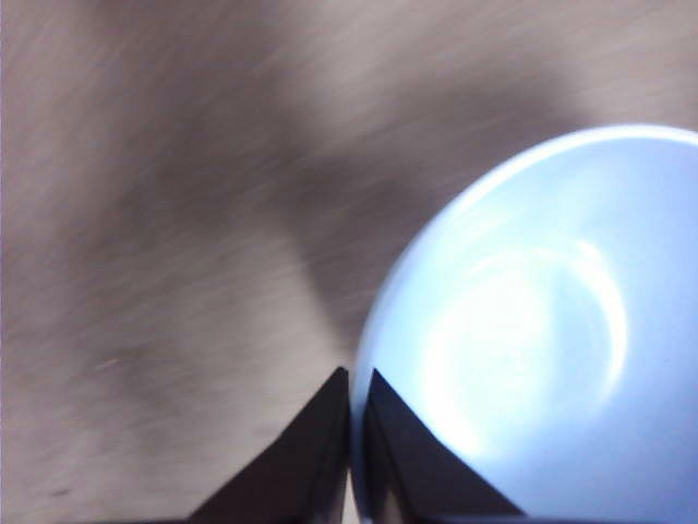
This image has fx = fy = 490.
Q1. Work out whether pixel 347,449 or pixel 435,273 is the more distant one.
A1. Pixel 435,273.

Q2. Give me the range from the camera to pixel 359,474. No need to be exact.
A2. 10 centimeters.

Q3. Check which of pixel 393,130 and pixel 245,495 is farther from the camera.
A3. Pixel 393,130.

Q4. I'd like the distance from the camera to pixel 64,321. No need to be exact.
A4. 18 centimeters.

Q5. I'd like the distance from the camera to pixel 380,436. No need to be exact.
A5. 9 centimeters.

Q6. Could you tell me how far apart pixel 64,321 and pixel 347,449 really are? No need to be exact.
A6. 12 centimeters.

